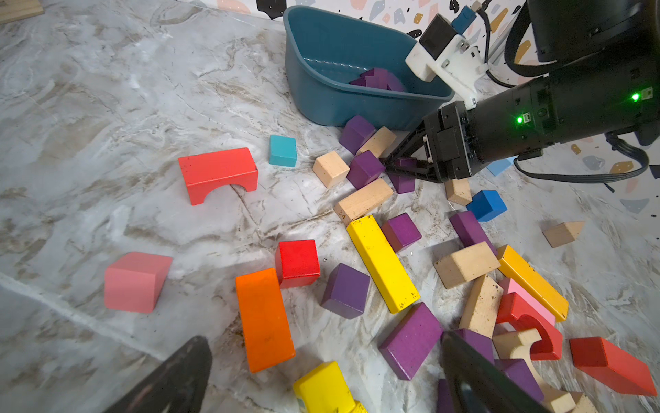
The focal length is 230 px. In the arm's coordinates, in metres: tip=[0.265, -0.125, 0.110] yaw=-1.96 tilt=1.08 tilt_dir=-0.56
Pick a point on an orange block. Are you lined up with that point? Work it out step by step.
Orange block: at (266, 333)
Spot straight below the gripper: (295, 355)
Error right in the image ≈ -0.019 m
Error up in the image ≈ 0.012 m
Image right, in the arm's axes = (cos(yaw), sin(yaw)) = (cos(-1.96), sin(-1.96)) = (-0.379, -0.925)
Image up, in the arm's axes = (-sin(yaw), cos(yaw)) = (0.925, -0.379)
Move = error right × image right + error up × image up = -0.019 × (-0.379, -0.925) + 0.012 × (0.925, -0.379) = (0.018, 0.013) m
Goal = tip + move = (0.265, -0.125) + (0.018, 0.013) = (0.283, -0.112) m
Length of the move = √(0.018² + 0.013²) = 0.022 m
Lined up (within 0.02 m)? 0.022 ≥ 0.02, so no
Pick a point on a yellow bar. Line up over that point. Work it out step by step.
Yellow bar: at (388, 273)
Spot straight below the gripper: (295, 355)
Error right in the image ≈ 0.086 m
Error up in the image ≈ 0.064 m
Image right, in the arm's axes = (cos(yaw), sin(yaw)) = (cos(-1.96), sin(-1.96)) = (-0.379, -0.925)
Image up, in the arm's axes = (-sin(yaw), cos(yaw)) = (0.925, -0.379)
Move = error right × image right + error up × image up = 0.086 × (-0.379, -0.925) + 0.064 × (0.925, -0.379) = (0.027, -0.104) m
Goal = tip + move = (0.265, -0.125) + (0.027, -0.104) = (0.292, -0.229) m
Length of the move = √(0.027² + (-0.104)²) = 0.107 m
Lined up already (within 0.02 m)? 0.107 ≥ 0.02, so no
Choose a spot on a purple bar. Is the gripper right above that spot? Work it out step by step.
Purple bar: at (406, 347)
Spot straight below the gripper: (295, 355)
Error right in the image ≈ 0.095 m
Error up in the image ≈ 0.008 m
Image right, in the arm's axes = (cos(yaw), sin(yaw)) = (cos(-1.96), sin(-1.96)) = (-0.379, -0.925)
Image up, in the arm's axes = (-sin(yaw), cos(yaw)) = (0.925, -0.379)
Move = error right × image right + error up × image up = 0.095 × (-0.379, -0.925) + 0.008 × (0.925, -0.379) = (-0.029, -0.091) m
Goal = tip + move = (0.265, -0.125) + (-0.029, -0.091) = (0.236, -0.216) m
Length of the move = √((-0.029)² + (-0.091)²) = 0.096 m
Lined up (within 0.02 m)? 0.096 ≥ 0.02, so no
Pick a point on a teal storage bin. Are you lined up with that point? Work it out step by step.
Teal storage bin: at (338, 46)
Spot straight below the gripper: (295, 355)
Error right in the image ≈ 0.033 m
Error up in the image ≈ 0.379 m
Image right, in the arm's axes = (cos(yaw), sin(yaw)) = (cos(-1.96), sin(-1.96)) = (-0.379, -0.925)
Image up, in the arm's axes = (-sin(yaw), cos(yaw)) = (0.925, -0.379)
Move = error right × image right + error up × image up = 0.033 × (-0.379, -0.925) + 0.379 × (0.925, -0.379) = (0.338, -0.174) m
Goal = tip + move = (0.265, -0.125) + (0.338, -0.174) = (0.603, -0.299) m
Length of the move = √(0.338² + (-0.174)²) = 0.380 m
Lined up (within 0.02 m)? 0.380 ≥ 0.02, so no
